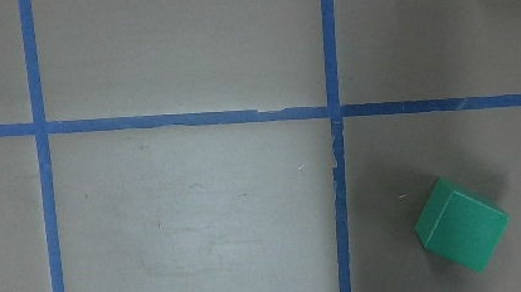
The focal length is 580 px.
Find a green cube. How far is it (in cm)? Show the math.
Position in the image: (461, 228)
Edges: (425, 209), (496, 244)
Size in pixels = sqrt((496 - 425)^2 + (244 - 209)^2) = 79 px
Real size ≈ 5.9 cm
Distance = focal length * real size / size in pixels = 580 * 5.9 / 79 = 43.3 cm
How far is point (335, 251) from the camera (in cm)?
48.9
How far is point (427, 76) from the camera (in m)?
0.473
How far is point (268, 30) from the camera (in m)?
0.467
